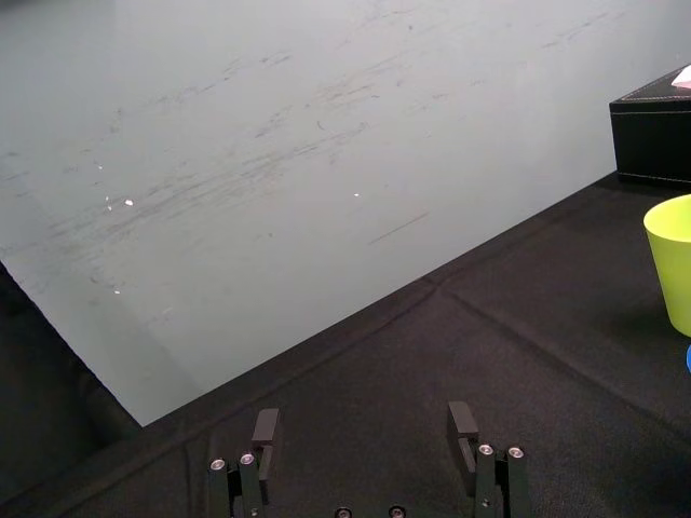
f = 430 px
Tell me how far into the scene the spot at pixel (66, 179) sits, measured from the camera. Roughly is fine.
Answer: Around 57 cm.
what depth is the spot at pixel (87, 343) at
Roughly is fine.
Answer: Around 64 cm.
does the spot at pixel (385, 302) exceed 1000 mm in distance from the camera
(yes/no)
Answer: No.
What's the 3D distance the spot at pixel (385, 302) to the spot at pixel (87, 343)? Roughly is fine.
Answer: Around 46 cm.
